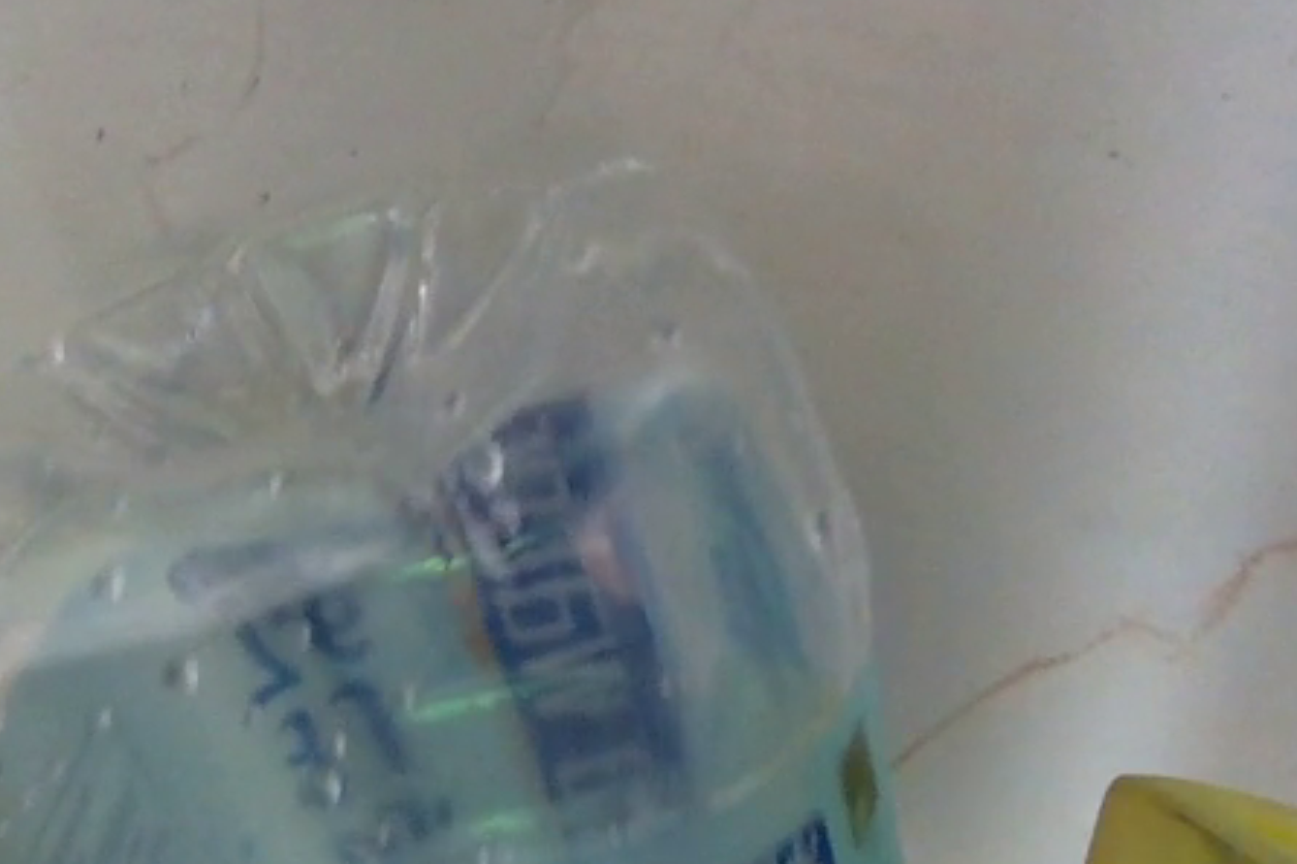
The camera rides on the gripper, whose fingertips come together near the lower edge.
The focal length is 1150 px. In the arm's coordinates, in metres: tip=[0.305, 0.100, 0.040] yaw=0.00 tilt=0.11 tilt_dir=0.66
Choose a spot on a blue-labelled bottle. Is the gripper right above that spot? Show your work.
Blue-labelled bottle: pixel (405, 711)
Spot straight below the gripper: (534, 827)
Gap right in the image ≈ -0.010 m
Gap up in the image ≈ 0.022 m
Image right, in the arm's axes = (cos(yaw), sin(yaw)) = (cos(0.00), sin(0.00)) = (1.000, 0.000)
Image up, in the arm's axes = (-sin(yaw), cos(yaw)) = (0.000, 1.000)
Move = gap right · image right + gap up · image up = -0.010 · (1.000, 0.000) + 0.022 · (0.000, 1.000) = (-0.010, 0.022) m
Target = tip + move = (0.305, 0.100) + (-0.010, 0.022) = (0.295, 0.122) m
Length of the move = √((-0.010)² + 0.022²) = 0.024 m
Lined up (within 0.02 m)? 0.024 ≥ 0.02, so no
